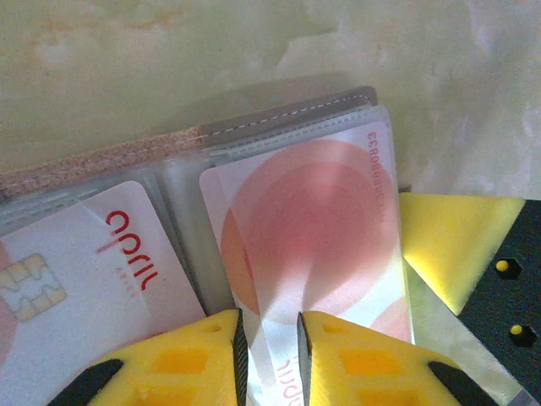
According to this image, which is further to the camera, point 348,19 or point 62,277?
point 348,19

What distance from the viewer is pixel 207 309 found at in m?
0.086

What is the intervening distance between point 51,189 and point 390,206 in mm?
87

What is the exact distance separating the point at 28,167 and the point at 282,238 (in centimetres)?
5.9

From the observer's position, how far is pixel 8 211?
6.4cm

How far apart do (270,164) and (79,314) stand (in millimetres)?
53

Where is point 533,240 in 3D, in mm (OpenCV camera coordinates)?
(67, 10, 84)

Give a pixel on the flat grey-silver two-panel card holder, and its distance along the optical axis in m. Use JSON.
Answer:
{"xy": [287, 114], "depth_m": 0.100}

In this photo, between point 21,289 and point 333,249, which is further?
point 333,249

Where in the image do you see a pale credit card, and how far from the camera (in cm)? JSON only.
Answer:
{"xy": [313, 245], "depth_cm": 9.0}

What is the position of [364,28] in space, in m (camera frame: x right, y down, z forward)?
(0.032, -0.059, 0.111)

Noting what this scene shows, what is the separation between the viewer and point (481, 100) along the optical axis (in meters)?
0.151

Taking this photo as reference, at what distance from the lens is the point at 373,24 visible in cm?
11.3

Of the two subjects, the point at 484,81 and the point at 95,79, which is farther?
the point at 484,81

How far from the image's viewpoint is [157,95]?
0.265 feet

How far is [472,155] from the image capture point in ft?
0.501

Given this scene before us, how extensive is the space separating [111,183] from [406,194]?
0.312 ft

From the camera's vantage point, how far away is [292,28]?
97 millimetres

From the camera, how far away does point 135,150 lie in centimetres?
8.0
